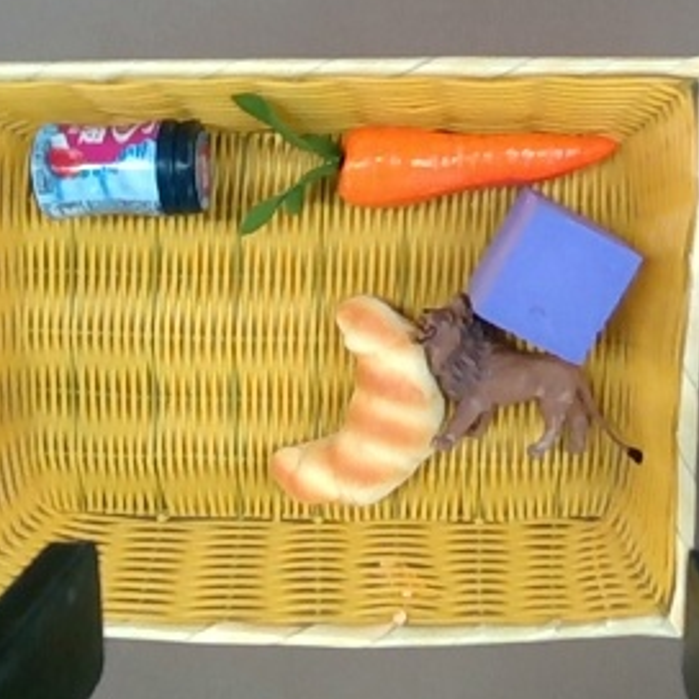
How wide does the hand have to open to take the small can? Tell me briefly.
Something like 4.3 centimetres.
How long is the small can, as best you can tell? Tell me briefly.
It comes to about 8.4 centimetres.
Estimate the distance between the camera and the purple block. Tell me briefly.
Close to 47.9 centimetres.
